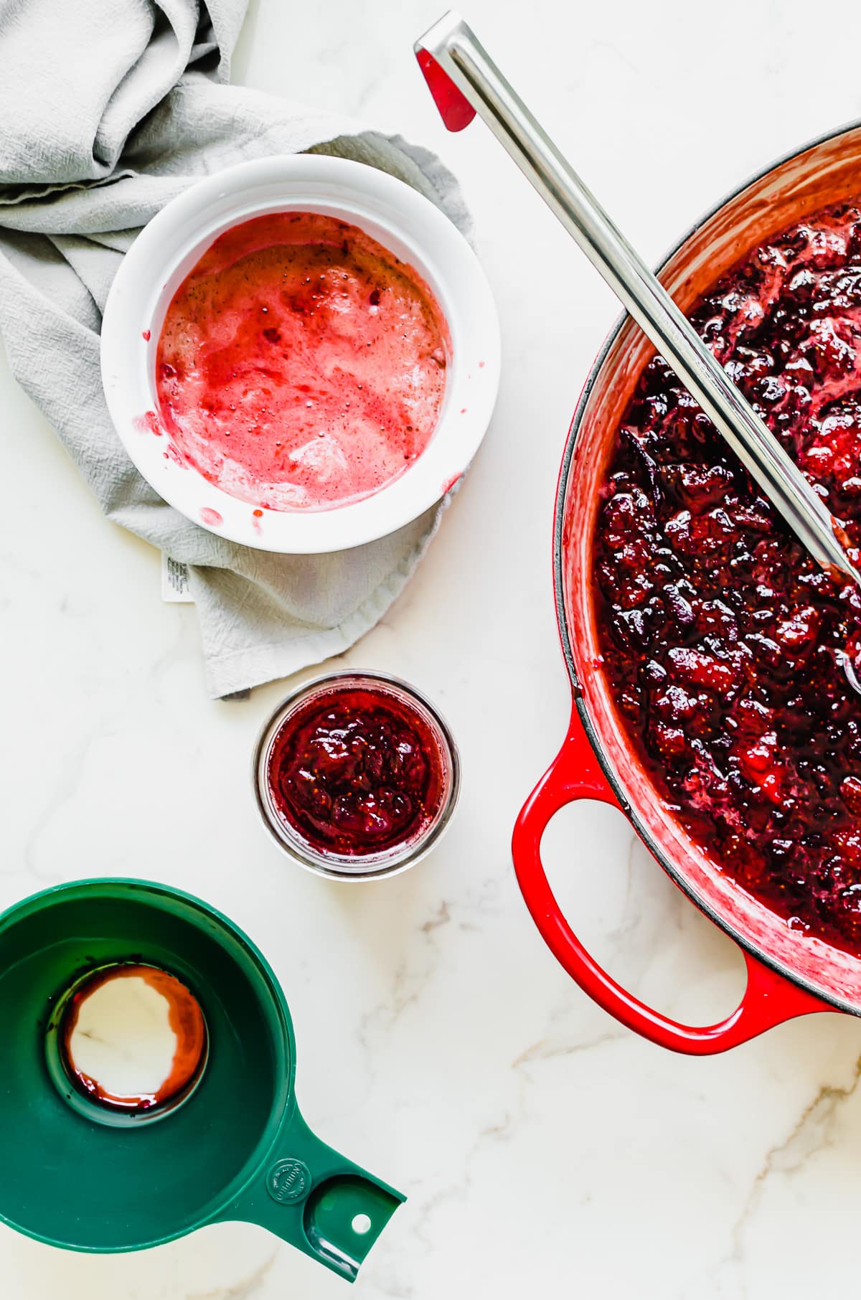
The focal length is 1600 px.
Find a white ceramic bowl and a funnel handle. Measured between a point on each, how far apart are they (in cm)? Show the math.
White ceramic bowl: at (382, 224), depth: about 54.9 cm
Funnel handle: at (315, 1200), depth: about 51.6 cm
Gap across the image: about 32.5 cm
Depth gap = 54.9 - 51.6 = 3.3 cm
Total distance = sqrt(gap across the image^2 + depth gap^2) = sqrt(32.5^2 + 3.3^2) = 32.7 cm
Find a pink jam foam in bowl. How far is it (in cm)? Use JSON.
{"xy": [302, 363], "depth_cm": 56.1}
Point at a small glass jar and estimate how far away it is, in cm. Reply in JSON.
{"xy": [364, 775], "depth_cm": 56.3}
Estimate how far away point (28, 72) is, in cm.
54.6
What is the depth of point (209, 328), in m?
0.559
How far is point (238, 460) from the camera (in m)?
0.561
